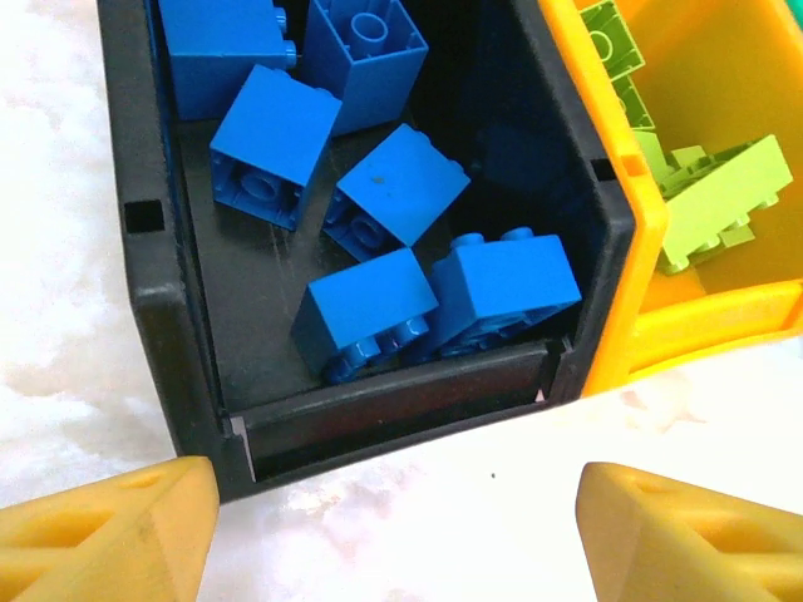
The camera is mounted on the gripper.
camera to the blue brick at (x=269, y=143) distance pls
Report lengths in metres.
0.155m
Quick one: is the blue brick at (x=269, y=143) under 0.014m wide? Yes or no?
no
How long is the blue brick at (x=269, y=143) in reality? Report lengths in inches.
1.9in
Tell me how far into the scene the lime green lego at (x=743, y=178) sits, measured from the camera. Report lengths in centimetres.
17.1cm
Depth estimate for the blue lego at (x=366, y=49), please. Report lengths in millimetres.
168mm
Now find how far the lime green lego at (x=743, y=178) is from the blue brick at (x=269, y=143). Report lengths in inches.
6.4in
